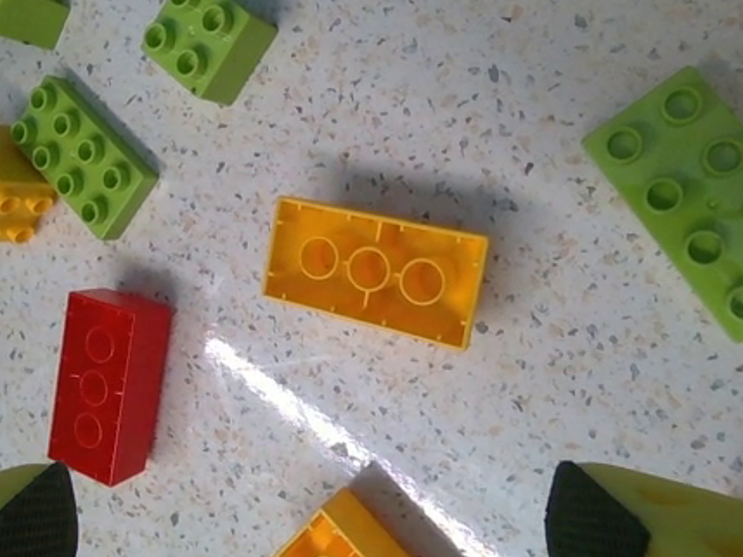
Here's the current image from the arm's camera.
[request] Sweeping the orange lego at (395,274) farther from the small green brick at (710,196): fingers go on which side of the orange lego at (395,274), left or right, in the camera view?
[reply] Right
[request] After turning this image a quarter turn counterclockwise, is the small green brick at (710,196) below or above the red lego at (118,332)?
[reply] Above
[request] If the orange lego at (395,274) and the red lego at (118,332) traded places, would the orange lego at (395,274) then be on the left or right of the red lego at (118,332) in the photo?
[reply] Left
